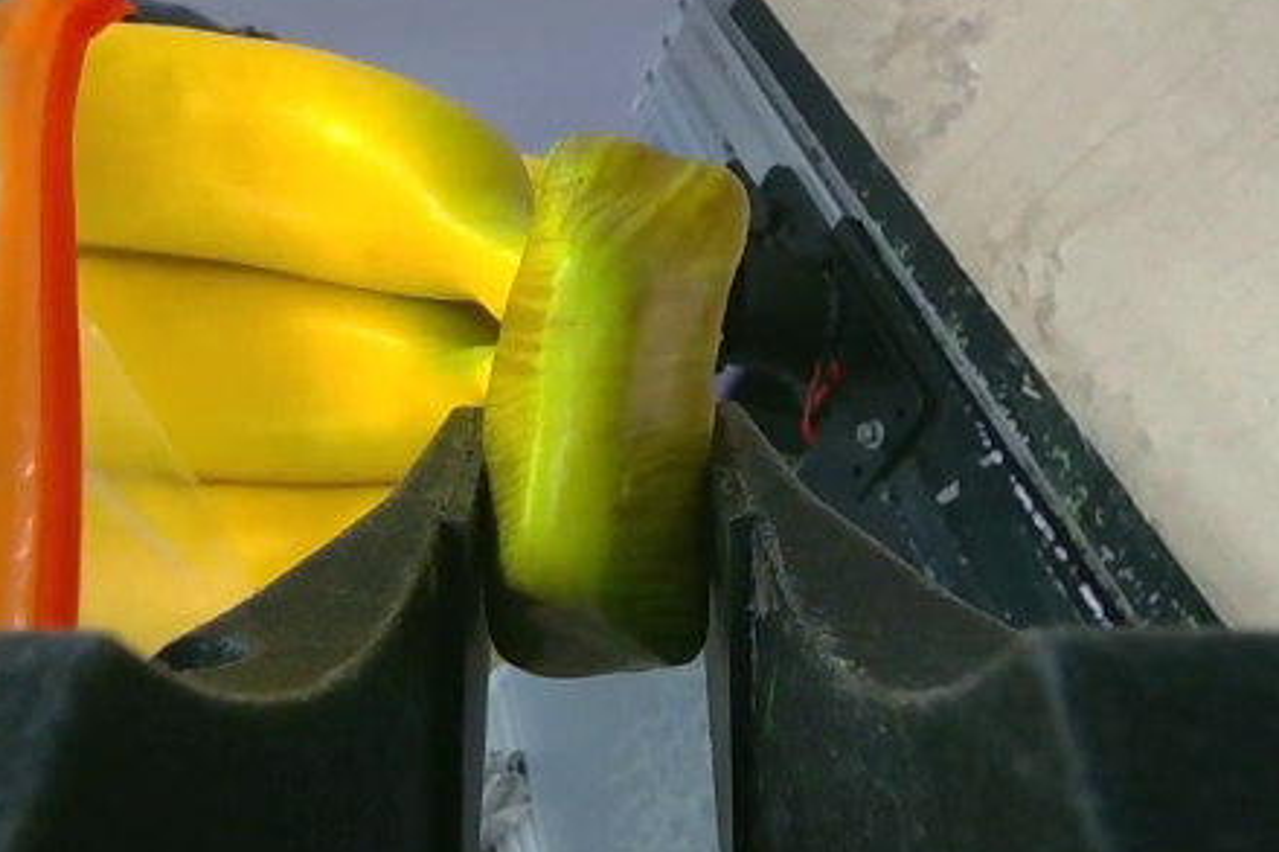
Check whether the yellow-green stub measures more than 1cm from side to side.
Yes.

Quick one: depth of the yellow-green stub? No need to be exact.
12cm.

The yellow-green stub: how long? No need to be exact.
5cm.

